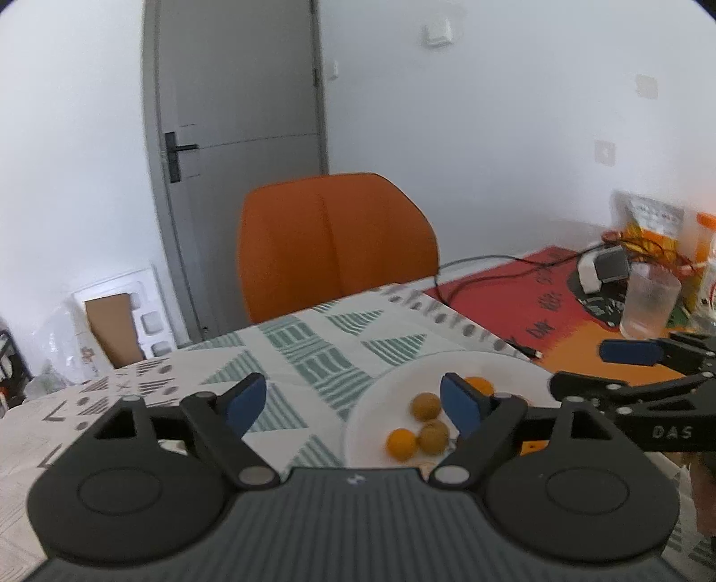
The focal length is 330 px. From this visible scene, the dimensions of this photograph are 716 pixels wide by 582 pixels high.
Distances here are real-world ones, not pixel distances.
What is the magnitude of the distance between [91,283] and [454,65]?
169.6 cm

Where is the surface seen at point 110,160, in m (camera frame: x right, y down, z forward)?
(-1.063, -0.605, 1.060)

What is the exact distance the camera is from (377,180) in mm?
781

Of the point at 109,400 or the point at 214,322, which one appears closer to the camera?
the point at 109,400

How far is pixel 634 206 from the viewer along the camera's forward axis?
497 mm

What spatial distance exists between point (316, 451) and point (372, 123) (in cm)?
129.3

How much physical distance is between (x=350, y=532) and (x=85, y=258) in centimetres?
165.6

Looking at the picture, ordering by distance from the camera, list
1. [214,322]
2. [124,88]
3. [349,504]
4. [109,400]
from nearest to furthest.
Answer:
1. [349,504]
2. [109,400]
3. [124,88]
4. [214,322]

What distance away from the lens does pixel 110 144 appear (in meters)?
1.032

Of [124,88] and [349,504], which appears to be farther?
[124,88]

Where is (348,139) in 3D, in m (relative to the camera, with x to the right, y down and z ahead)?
(-0.035, -0.731, 1.402)

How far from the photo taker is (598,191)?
0.588 metres

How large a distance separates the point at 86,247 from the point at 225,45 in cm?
111.8

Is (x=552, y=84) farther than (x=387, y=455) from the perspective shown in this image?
Yes

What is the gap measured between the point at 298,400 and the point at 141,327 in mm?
1427

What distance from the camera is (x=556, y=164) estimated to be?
0.663 meters

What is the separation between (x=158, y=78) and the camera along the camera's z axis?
1026 mm

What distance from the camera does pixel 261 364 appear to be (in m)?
0.362

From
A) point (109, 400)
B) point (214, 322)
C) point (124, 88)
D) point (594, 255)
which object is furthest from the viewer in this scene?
point (214, 322)

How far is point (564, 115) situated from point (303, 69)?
1.291 m

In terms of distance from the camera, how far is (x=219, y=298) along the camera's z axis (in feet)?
5.139

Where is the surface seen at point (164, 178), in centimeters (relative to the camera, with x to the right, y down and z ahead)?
(-84.6, -53.5, 122.8)

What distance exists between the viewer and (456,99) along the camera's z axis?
2.781 ft
